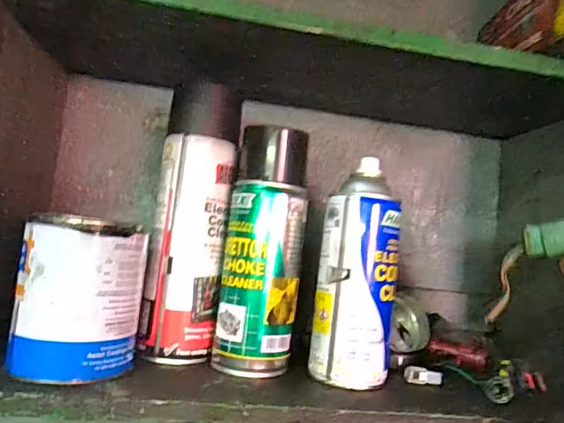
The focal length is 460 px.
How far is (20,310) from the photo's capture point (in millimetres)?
315

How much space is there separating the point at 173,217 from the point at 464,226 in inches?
13.20

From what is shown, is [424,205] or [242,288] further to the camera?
[424,205]

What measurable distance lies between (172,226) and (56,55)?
22.6 centimetres

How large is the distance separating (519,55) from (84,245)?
35.1 cm

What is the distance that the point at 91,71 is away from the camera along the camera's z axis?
487 mm

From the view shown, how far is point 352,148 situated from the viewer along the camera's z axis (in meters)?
0.520

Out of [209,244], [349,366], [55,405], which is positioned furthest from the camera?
[209,244]

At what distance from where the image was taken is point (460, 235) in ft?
1.735

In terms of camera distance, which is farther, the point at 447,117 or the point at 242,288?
the point at 447,117

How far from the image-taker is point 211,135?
0.405m

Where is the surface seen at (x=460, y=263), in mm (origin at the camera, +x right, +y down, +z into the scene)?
(208, 60, 524)

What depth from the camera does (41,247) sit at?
0.317 metres

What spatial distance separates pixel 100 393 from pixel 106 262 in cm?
8.4

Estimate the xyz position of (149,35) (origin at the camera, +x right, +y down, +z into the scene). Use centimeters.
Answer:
(-13.9, -18.4, 49.4)

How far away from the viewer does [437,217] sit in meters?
0.528

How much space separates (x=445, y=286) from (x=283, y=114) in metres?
0.268

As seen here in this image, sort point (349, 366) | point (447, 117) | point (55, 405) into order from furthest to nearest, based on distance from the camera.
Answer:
point (447, 117) → point (349, 366) → point (55, 405)

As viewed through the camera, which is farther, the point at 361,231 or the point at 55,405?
the point at 361,231

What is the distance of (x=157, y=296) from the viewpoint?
385mm

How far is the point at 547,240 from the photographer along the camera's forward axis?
0.935 feet

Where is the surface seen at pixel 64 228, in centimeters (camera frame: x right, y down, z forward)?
(-14.6, 1.1, 32.1)

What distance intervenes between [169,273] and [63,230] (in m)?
0.093
